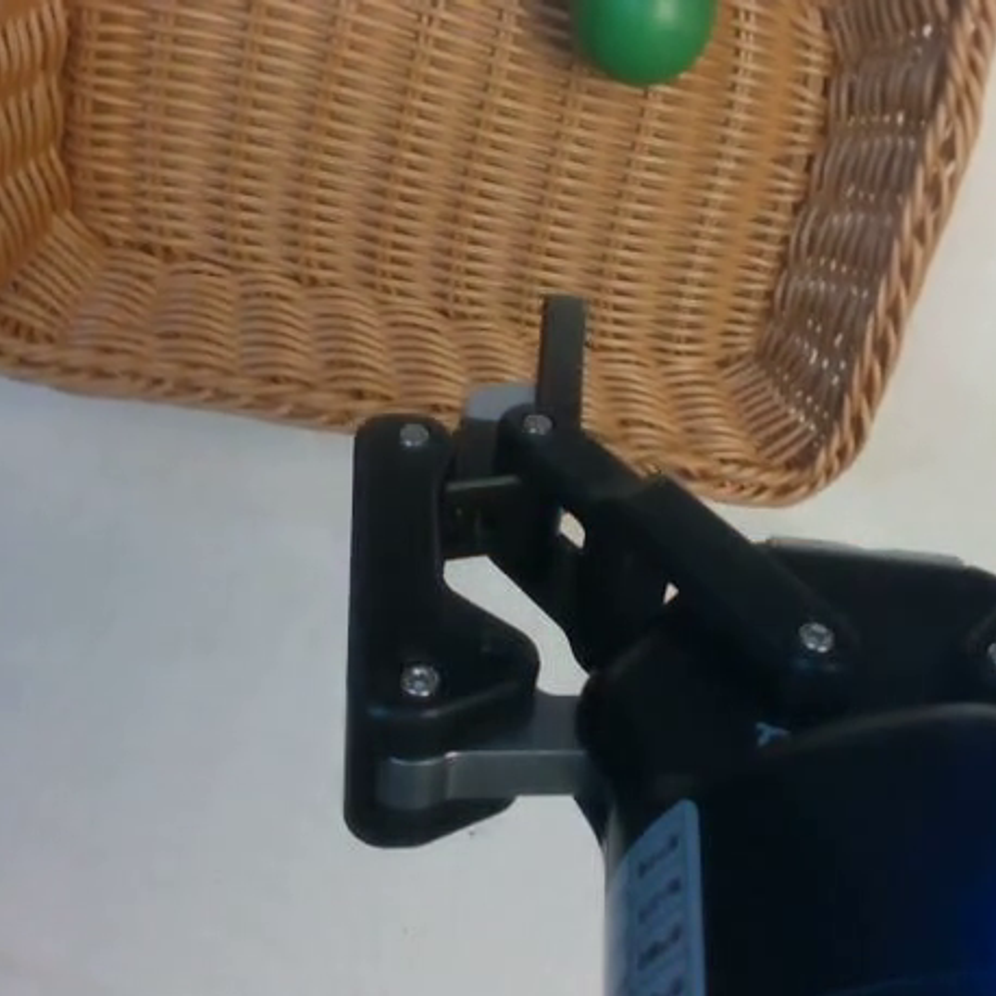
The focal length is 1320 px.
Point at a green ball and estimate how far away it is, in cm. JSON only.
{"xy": [640, 42], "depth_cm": 39.2}
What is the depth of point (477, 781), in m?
0.149
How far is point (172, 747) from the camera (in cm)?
54.9
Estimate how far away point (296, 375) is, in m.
0.418
